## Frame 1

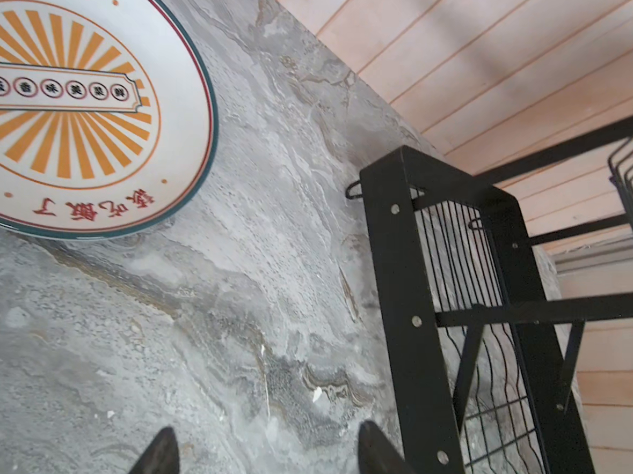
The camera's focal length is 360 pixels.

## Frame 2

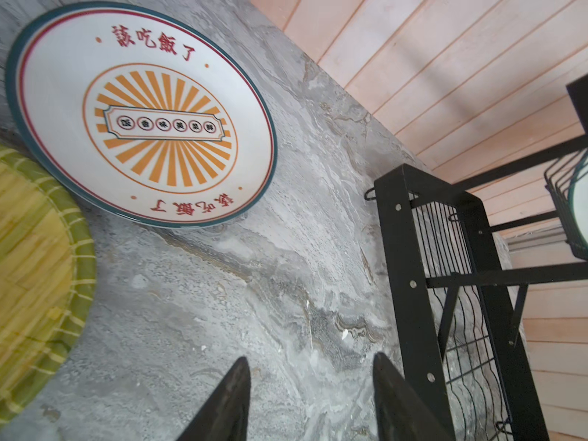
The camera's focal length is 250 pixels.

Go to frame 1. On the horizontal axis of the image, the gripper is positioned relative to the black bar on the left.
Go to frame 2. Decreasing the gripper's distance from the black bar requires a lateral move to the right.
